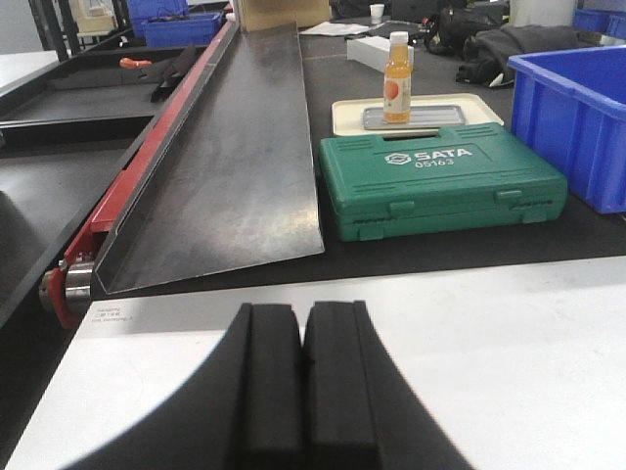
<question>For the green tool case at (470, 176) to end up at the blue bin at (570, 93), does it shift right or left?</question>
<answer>Right.</answer>
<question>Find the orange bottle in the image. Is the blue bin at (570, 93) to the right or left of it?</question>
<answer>Right.</answer>
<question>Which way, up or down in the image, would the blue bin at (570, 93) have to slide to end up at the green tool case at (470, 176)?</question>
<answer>Down.</answer>
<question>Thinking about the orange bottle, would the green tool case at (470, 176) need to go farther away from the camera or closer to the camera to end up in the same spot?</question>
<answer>Farther.</answer>
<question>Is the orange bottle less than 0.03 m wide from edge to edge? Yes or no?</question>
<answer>No.</answer>
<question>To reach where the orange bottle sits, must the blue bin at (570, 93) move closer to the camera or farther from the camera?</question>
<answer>Farther.</answer>
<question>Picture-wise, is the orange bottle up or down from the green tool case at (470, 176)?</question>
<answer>Up.</answer>
